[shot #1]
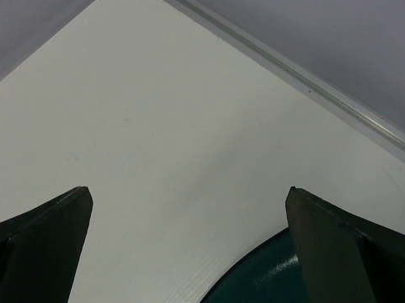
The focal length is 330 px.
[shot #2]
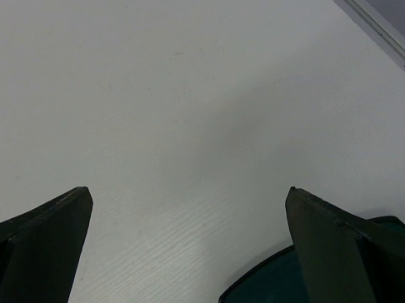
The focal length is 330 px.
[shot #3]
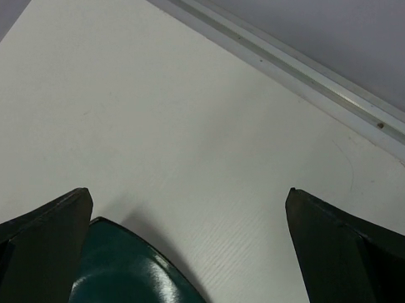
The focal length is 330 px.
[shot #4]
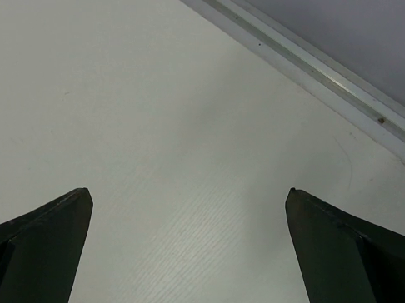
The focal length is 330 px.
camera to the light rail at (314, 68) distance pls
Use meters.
0.354
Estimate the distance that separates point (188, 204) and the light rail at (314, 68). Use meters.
0.198
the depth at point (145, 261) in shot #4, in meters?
0.350
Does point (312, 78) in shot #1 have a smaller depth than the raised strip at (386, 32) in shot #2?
no
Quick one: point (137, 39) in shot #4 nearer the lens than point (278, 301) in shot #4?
no
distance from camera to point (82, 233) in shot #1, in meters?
0.137
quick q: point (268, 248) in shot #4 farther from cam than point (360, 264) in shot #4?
yes
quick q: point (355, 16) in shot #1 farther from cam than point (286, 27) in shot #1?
no
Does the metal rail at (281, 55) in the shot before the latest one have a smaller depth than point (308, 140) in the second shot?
no
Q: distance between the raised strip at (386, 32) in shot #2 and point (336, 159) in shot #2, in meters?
0.164
